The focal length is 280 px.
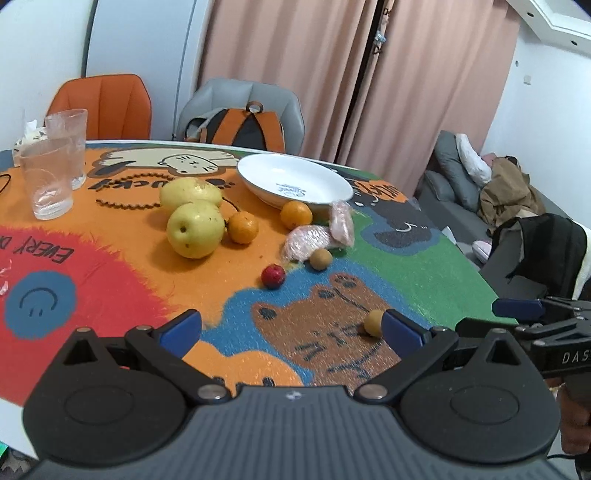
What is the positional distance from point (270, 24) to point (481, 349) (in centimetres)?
180.3

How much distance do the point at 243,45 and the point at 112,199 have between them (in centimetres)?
147.4

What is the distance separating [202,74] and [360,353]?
1682 mm

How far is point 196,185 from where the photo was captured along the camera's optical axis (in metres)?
0.315

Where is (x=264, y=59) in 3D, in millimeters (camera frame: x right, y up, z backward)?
(-173, 1131, -1380)

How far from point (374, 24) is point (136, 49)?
4.720ft

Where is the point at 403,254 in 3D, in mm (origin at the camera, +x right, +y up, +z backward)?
(177, -13, -418)

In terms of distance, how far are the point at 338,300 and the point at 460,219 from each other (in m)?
1.837

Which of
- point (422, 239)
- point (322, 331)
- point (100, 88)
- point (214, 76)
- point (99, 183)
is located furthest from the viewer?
point (214, 76)

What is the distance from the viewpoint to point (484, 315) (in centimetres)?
33.4

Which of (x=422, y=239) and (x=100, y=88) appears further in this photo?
(x=100, y=88)

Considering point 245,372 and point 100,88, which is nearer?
point 245,372

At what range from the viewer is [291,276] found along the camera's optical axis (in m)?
0.313

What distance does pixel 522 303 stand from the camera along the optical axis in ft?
0.625

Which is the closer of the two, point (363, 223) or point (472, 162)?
point (363, 223)

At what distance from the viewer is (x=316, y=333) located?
0.832 feet

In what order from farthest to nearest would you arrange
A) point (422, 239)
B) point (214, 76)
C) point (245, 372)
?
point (214, 76) > point (422, 239) > point (245, 372)

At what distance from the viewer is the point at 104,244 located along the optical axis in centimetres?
27.2

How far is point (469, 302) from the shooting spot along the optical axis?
0.351 meters

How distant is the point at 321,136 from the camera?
172.9cm

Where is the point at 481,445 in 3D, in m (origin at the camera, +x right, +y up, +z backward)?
(0.038, -0.040, -0.034)

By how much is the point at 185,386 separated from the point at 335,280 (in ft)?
0.910

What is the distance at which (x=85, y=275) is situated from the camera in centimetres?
22.8
